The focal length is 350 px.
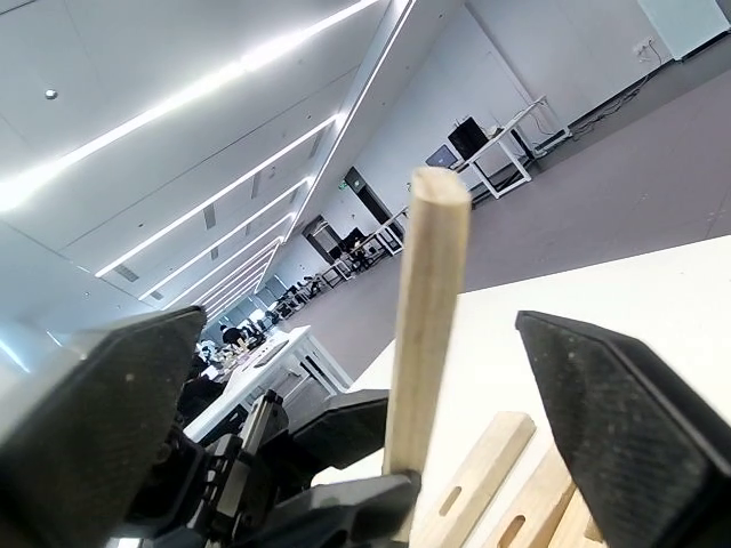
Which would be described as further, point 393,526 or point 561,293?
point 561,293

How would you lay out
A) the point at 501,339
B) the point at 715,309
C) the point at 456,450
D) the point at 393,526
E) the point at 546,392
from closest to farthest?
the point at 546,392, the point at 393,526, the point at 715,309, the point at 456,450, the point at 501,339

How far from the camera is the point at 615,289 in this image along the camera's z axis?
1.354 ft

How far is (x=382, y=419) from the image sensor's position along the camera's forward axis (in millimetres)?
164

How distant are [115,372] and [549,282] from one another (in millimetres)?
582

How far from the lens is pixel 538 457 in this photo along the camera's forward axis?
0.305 m

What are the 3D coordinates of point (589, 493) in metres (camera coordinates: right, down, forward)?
(0.046, 0.041, 0.070)

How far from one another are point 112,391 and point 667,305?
43.8 cm

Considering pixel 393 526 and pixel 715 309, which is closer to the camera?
pixel 393 526

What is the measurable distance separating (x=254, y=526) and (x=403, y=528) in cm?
7.7

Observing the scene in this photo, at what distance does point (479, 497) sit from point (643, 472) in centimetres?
29.1

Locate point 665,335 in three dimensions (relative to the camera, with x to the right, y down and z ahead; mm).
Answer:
(272, 38, 313)

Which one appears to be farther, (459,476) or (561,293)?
(561,293)

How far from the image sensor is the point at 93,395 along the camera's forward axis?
0.188 feet

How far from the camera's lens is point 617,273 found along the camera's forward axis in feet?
1.424

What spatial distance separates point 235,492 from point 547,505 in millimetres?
224

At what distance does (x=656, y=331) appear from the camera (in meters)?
0.323

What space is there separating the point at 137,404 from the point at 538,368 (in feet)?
0.296

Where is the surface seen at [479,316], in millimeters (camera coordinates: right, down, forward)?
(206, 42, 618)

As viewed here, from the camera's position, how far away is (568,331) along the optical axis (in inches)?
2.97

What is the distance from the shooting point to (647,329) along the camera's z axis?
33.2cm

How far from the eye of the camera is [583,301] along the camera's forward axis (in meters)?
0.438

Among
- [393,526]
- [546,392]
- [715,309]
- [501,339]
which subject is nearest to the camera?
[546,392]
